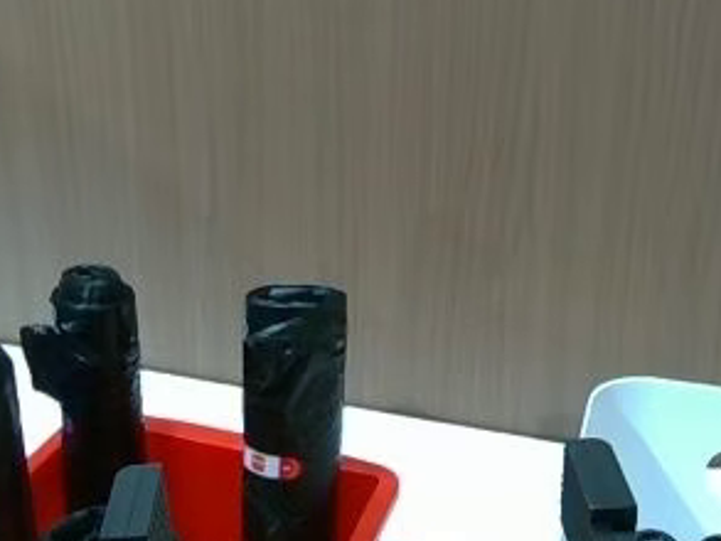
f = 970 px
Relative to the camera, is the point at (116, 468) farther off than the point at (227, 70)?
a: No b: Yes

a: No

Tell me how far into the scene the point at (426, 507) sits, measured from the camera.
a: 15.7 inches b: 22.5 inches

b: 22.5 inches

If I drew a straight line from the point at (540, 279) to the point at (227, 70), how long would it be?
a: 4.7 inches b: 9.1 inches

b: 9.1 inches

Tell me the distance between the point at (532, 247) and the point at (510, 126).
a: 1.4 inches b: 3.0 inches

b: 3.0 inches

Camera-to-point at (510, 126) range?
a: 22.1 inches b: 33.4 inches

a: 22.1 inches

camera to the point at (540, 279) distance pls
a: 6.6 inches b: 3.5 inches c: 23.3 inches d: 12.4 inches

c: 23.3 inches

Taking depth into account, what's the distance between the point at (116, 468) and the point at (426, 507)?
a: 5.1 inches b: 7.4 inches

b: 7.4 inches

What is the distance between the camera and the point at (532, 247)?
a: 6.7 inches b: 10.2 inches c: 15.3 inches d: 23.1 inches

d: 23.1 inches

